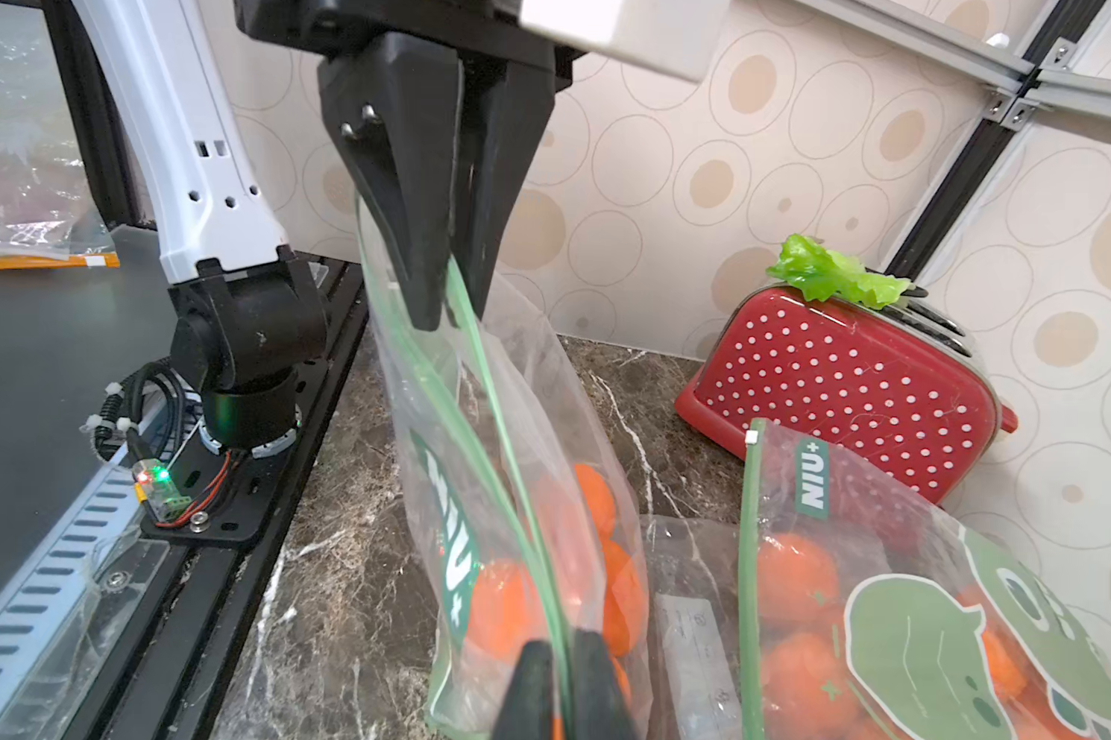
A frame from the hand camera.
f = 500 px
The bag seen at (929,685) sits 30.7 centimetres from the camera.
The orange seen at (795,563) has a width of 5.5 centimetres.
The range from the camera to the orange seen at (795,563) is 36.3 centimetres.
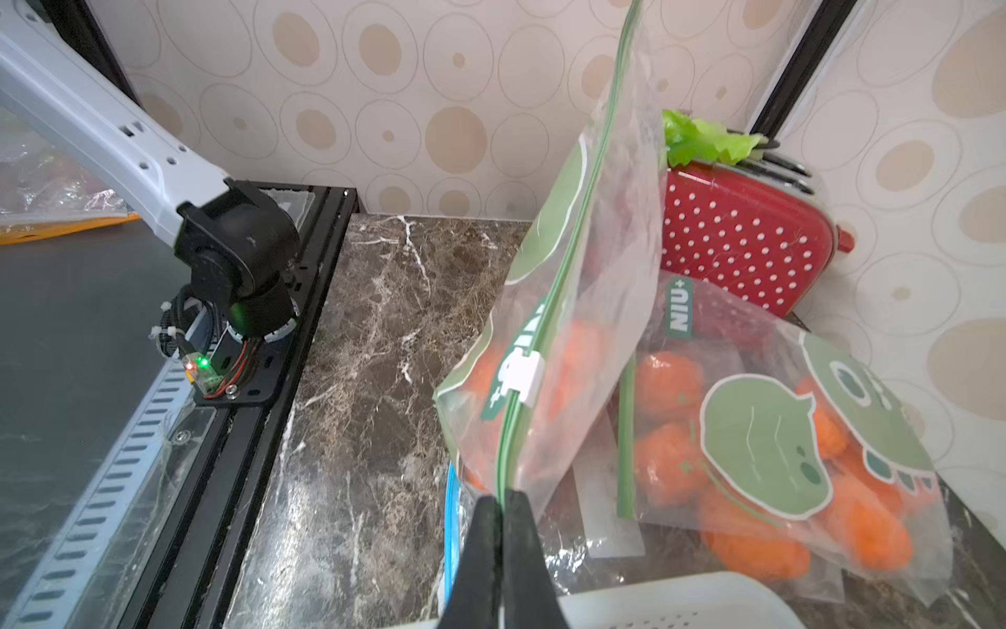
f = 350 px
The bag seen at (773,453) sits 29.0 centimetres from the camera.
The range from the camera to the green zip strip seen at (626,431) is 31.5 centimetres.
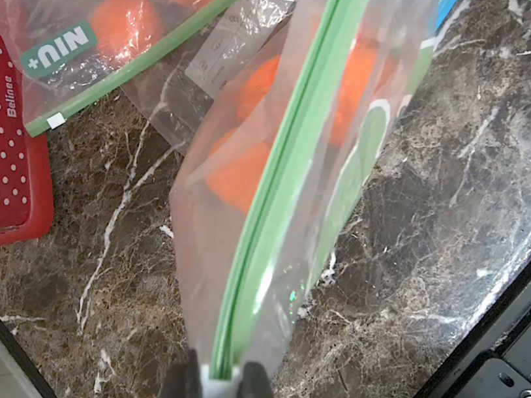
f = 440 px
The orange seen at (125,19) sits 38.8 centimetres from the camera.
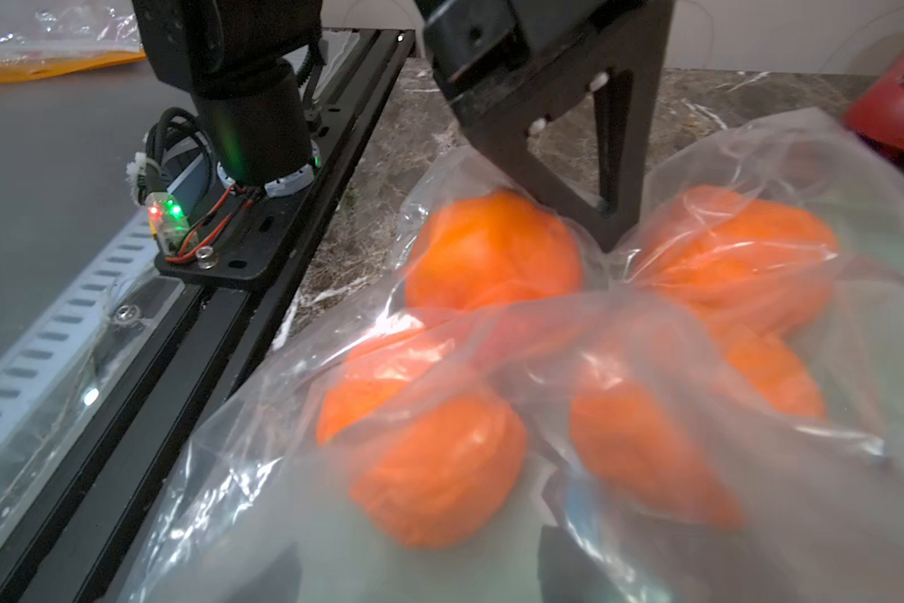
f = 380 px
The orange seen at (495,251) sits 13.7 centimetres from the camera.
